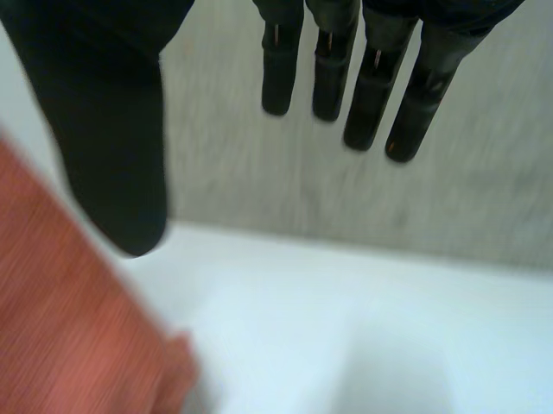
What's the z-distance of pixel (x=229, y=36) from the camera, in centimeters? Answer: ~69.7cm.
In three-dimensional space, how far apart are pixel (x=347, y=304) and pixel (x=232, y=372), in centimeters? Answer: ~19.4cm.
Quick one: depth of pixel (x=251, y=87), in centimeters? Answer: ~70.3cm.
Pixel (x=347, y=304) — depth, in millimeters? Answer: ~478mm.
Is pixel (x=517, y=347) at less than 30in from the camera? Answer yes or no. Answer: Yes.
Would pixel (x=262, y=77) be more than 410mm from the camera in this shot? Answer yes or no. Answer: Yes.
